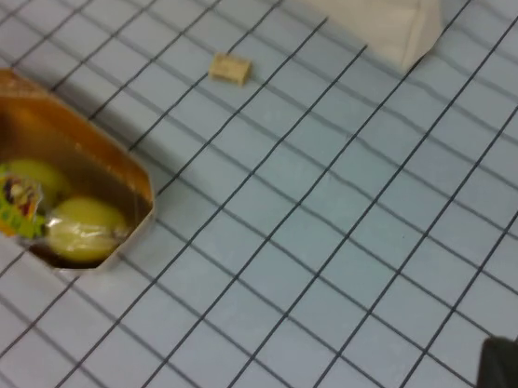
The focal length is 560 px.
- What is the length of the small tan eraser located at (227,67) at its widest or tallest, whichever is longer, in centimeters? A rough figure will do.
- ~4 cm
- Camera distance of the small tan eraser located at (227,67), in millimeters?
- ~505 mm
